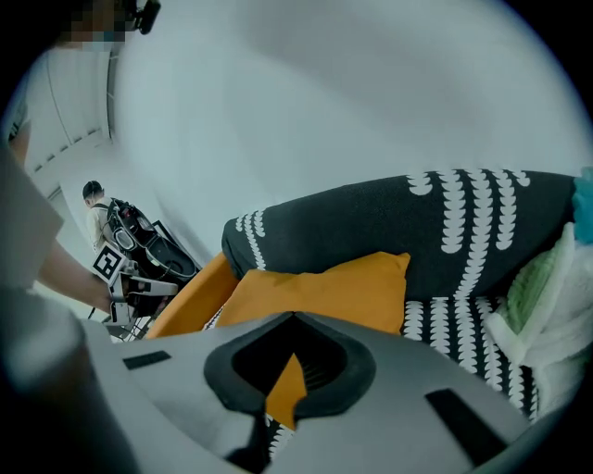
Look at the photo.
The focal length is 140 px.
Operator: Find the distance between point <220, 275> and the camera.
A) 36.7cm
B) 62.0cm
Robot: B
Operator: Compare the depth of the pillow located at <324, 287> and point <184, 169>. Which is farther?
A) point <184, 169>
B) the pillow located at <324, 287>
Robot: A
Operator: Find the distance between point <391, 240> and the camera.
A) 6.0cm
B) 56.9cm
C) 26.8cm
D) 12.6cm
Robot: C
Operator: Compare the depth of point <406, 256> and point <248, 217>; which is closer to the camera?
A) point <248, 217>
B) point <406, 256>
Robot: B
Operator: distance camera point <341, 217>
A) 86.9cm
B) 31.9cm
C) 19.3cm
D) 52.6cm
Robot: B
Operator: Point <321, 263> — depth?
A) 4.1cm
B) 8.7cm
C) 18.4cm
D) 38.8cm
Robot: D
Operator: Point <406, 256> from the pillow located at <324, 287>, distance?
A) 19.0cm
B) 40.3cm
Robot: A
